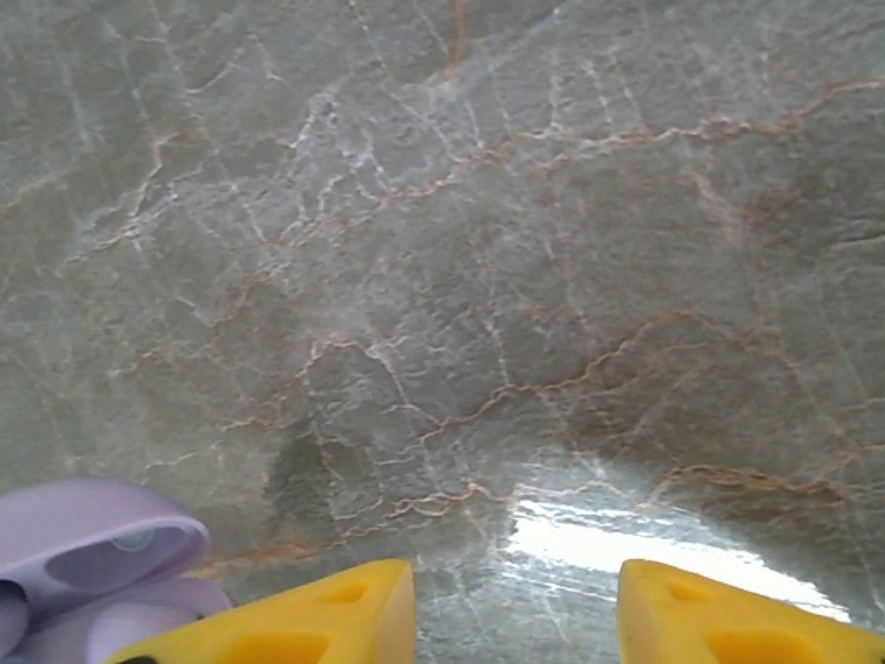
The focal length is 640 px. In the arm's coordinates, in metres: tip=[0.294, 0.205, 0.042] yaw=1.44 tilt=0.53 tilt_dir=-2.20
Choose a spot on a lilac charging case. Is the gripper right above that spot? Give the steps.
Lilac charging case: at (86, 557)
Spot straight below the gripper: (581, 516)
Gap right in the image ≈ -0.063 m
Gap up in the image ≈ 0.001 m
Image right, in the arm's axes = (cos(yaw), sin(yaw)) = (cos(1.44), sin(1.44)) = (0.130, 0.991)
Image up, in the arm's axes = (-sin(yaw), cos(yaw)) = (-0.991, 0.130)
Move = gap right * image right + gap up * image up = -0.063 * (0.130, 0.991) + 0.001 * (-0.991, 0.130) = (-0.009, -0.062) m
Target = tip + move = (0.294, 0.205) + (-0.009, -0.062) = (0.285, 0.143) m
Distance to move = sqrt((-0.009)^2 + (-0.062)^2) = 0.063 m
Lined up (within 0.02 m)? 0.063 >= 0.02, so no
